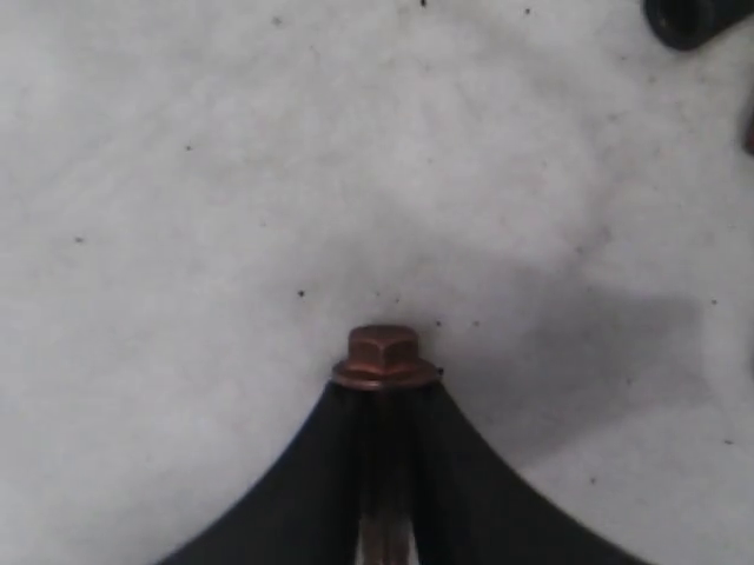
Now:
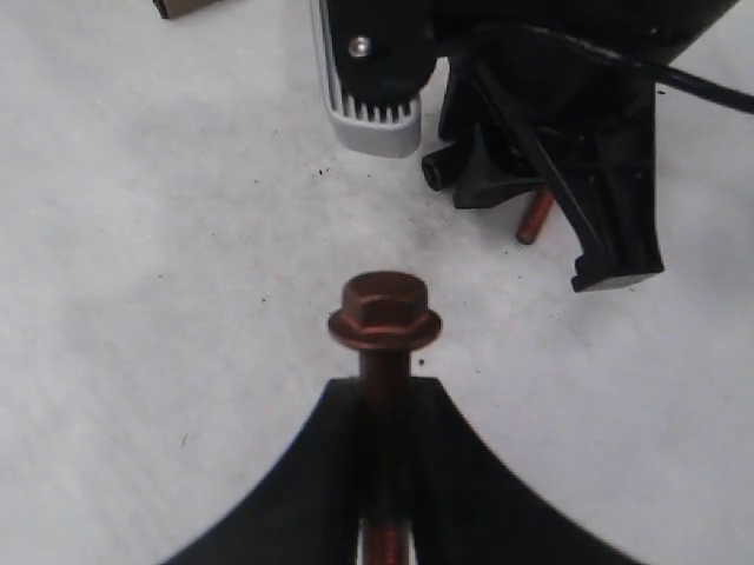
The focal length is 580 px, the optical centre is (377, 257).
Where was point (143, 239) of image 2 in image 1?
[41, 155]
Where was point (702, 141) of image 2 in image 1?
out of view
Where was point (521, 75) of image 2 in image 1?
moved
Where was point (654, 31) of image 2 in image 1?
moved
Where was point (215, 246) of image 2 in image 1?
[200, 173]
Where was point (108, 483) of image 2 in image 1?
out of view
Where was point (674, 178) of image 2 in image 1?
out of view
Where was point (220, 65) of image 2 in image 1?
out of view
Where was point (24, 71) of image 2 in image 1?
out of view
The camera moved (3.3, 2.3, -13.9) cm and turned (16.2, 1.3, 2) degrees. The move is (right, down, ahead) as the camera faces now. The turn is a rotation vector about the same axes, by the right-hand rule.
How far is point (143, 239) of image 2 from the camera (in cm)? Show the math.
Same point in image 1: (41, 155)
Lens distortion: small
Corrected for the turn = (41, 155) rotated by (-16.2, -1.3, -2) degrees = (25, 332)
Shift in x = 25 - 143 = -118 px
Pixels from centre = 25 - 377 = -352 px
Depth = (focal length · move right - pixels from centre · move ahead) / shift = (580 · 3.3 - (-352) · (-13.9)) / (-118) = (1914 - 4892.8) / (-118) = -2978.8 / (-118) = 25.2 cm
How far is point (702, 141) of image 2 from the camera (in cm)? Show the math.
Same point in image 1: out of view, so can't triangulate
Estimated depth ≈ 30.4 cm
